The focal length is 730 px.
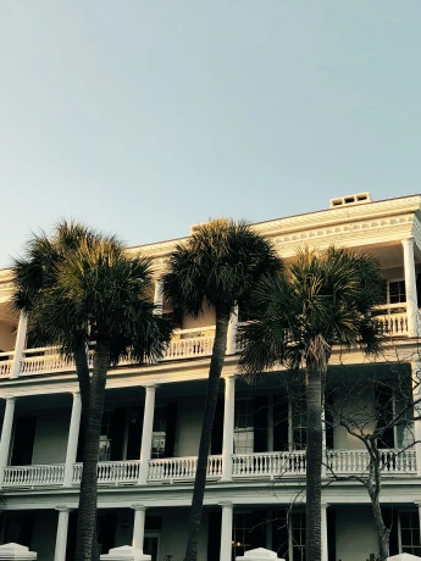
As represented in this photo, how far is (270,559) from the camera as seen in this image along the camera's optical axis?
13.2 meters

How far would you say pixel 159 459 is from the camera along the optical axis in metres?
25.1

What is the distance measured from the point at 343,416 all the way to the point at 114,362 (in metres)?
7.53

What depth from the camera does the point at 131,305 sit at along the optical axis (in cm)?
1377

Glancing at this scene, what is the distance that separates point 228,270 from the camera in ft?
60.0

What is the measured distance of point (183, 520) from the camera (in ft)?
81.5

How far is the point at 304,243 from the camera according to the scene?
78.1ft

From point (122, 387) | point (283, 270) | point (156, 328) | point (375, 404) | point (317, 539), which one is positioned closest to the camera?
point (317, 539)

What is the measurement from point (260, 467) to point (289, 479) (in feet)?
3.75

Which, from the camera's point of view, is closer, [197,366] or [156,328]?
[156,328]

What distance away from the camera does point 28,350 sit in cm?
2721

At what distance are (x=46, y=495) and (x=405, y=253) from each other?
14781 millimetres

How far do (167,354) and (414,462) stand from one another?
916cm

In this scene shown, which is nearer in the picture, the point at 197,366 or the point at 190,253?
the point at 190,253

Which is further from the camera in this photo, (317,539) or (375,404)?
(375,404)

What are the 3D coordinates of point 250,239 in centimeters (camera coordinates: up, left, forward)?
(104, -104, 1879)

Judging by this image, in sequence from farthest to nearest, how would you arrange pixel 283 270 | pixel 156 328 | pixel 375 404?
pixel 375 404, pixel 283 270, pixel 156 328

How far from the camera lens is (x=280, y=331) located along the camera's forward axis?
1251 centimetres

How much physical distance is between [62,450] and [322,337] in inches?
749

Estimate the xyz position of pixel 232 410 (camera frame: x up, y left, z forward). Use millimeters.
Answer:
(-4160, -702, 23014)

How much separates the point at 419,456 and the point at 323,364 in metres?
9.40

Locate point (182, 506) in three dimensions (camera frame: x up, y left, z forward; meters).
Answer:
(-7.58, 0.94, 23.85)

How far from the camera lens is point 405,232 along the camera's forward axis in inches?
882
